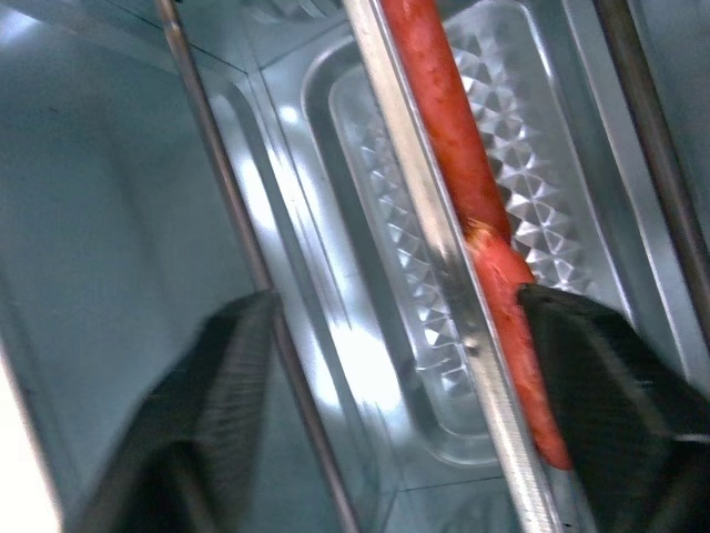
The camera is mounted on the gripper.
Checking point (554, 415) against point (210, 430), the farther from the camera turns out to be point (554, 415).
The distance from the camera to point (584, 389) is 0.072 meters.
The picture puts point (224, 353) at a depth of 0.069 meters.
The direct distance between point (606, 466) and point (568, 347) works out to 0.020 meters.
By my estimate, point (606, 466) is 0.066 meters from the camera.
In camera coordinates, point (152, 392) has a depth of 0.065 meters.
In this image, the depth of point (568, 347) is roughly 0.077 meters.
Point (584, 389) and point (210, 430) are 0.060 meters apart.
